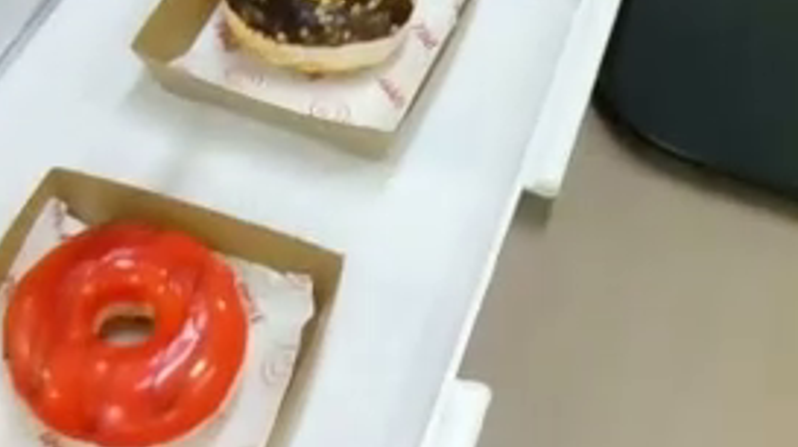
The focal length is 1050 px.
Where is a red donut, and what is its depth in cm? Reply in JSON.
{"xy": [95, 390], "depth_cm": 35.6}
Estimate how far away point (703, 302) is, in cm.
45.6
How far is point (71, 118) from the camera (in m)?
0.46
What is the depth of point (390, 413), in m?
0.40
